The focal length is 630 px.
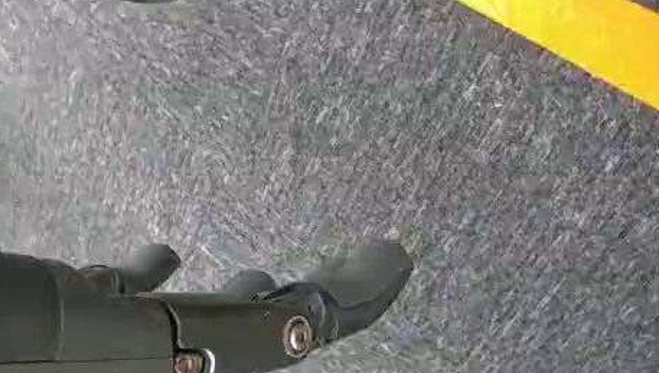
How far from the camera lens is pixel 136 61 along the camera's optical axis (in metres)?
1.02

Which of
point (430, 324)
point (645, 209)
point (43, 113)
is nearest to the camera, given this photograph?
point (645, 209)

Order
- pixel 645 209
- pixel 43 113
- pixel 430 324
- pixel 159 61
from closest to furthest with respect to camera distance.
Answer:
1. pixel 645 209
2. pixel 430 324
3. pixel 159 61
4. pixel 43 113

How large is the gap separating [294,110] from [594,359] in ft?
1.53

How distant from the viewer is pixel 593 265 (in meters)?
0.69

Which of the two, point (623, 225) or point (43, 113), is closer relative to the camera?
point (623, 225)

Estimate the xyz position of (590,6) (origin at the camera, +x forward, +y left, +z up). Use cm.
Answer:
(64.8, -24.5, 17.1)

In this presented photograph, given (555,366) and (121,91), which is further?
(121,91)

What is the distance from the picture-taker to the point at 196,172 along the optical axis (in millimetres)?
990

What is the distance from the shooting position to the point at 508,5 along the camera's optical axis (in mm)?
688

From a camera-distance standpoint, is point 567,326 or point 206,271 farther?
point 206,271

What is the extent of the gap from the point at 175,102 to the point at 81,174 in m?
0.32

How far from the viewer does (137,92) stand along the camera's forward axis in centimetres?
103.4

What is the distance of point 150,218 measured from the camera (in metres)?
1.08

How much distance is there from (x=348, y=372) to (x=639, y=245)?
419mm

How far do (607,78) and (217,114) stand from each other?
1.722ft

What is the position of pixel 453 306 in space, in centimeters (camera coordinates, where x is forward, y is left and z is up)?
(78.7, -14.9, -14.8)

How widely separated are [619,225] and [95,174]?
2.878 feet

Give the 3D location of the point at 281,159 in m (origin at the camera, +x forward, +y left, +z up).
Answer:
(0.888, 0.070, 0.038)

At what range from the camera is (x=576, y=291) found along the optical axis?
2.314 ft

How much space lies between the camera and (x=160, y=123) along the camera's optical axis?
1.01 metres

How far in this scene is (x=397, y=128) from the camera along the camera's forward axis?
782 millimetres

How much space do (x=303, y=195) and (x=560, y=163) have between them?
0.34 meters
